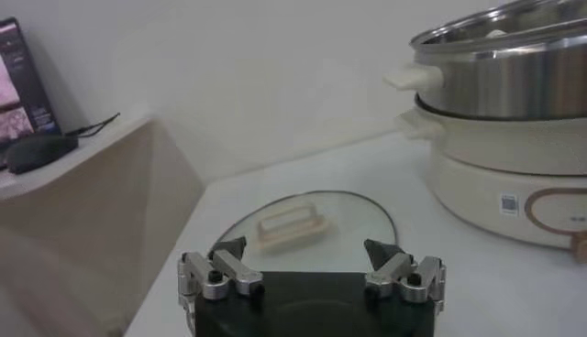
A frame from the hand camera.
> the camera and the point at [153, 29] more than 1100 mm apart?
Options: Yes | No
No
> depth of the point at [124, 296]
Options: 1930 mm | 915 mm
915 mm
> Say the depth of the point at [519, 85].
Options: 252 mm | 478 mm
252 mm
